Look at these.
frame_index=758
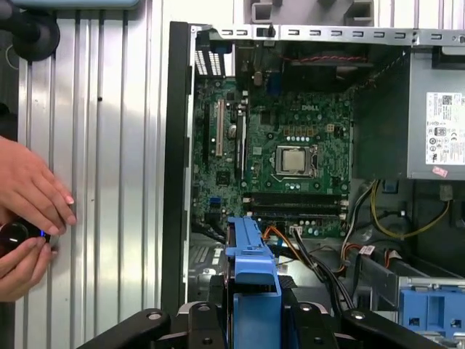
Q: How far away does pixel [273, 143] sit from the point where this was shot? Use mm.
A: ~454 mm
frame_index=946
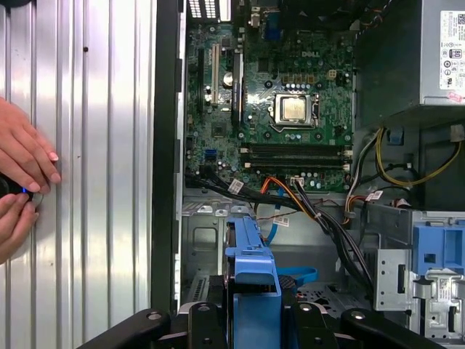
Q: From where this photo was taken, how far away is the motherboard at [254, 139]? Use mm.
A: ~425 mm
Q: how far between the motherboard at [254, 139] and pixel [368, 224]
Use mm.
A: ~193 mm
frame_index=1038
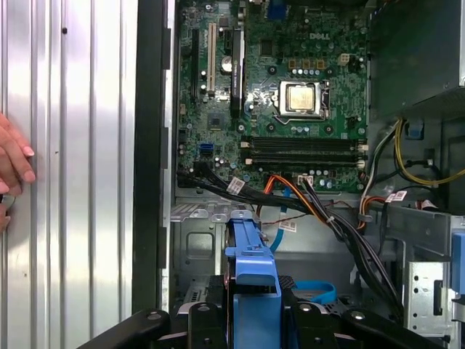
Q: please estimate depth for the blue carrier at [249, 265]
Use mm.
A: ~127 mm
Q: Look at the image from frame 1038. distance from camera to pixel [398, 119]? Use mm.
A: ~366 mm
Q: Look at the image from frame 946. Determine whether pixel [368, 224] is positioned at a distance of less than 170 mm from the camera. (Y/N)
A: N
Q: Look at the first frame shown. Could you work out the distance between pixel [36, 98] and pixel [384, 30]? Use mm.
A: ~521 mm
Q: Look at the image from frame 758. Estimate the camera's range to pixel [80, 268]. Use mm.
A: ~477 mm
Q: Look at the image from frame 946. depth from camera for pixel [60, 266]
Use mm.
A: ~445 mm
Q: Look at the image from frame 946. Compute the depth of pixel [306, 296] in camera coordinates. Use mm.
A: ~416 mm
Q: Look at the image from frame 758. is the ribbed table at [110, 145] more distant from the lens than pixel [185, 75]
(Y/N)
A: Y
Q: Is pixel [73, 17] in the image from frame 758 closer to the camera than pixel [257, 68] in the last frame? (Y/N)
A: N
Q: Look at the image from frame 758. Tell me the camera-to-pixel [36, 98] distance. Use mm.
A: ~479 mm
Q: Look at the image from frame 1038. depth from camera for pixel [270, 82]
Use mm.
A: ~374 mm
